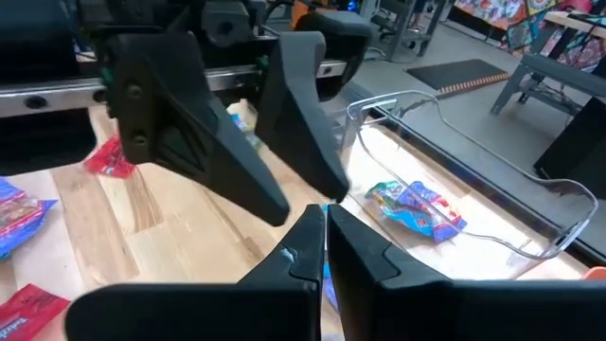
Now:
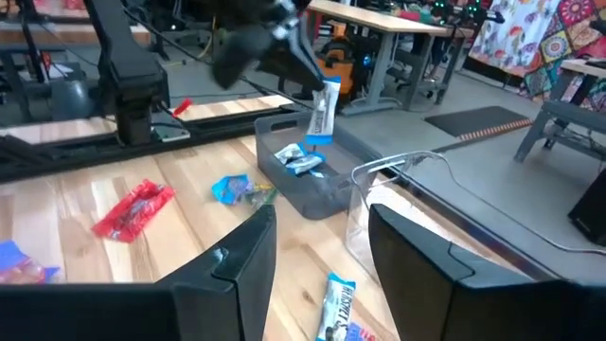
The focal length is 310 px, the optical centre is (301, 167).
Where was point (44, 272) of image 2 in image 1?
[41, 204]
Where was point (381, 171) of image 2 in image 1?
[369, 113]
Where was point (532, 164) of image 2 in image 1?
[506, 117]
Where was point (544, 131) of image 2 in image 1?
[521, 85]
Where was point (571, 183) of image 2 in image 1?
[539, 136]
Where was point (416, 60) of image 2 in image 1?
[401, 7]
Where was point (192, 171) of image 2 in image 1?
hidden
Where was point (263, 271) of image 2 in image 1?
on the gripper
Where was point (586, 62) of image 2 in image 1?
[568, 14]
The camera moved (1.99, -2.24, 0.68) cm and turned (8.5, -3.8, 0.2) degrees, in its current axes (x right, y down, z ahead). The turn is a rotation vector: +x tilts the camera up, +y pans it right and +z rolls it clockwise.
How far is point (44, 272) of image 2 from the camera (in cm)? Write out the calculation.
Match in image 1: (41, 204)
Lens distortion: small
With the camera's turn undone = (41, 204) rotated by (-8.5, 3.8, -0.2) degrees = (68, 250)
Shift in x = 68 - 44 = 24 px
Pixels from centre = 68 - 301 = -233 px
Depth = (focal length * move right - pixels from centre * move ahead) / shift = (310 * 1.99 - (-233) * 0.68) / 24 = (616.9 - (-158.44)) / 24 = 775.34 / 24 = 32.3 cm
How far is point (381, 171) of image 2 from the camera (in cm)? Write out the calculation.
Match in image 1: (369, 113)
Lens distortion: small
With the camera's turn undone = (369, 113) rotated by (-8.5, 3.8, -0.2) degrees = (390, 159)
Shift in y = 159 - 171 = -12 px
Pixels from centre = 159 - 167 = -8 px
Depth = (focal length * move down - pixels from centre * move ahead) / shift = (310 * (-2.24) - (-8) * 0.68) / (-12) = (-694.4 - (-5.44)) / (-12) = -688.96 / (-12) = 57.4 cm
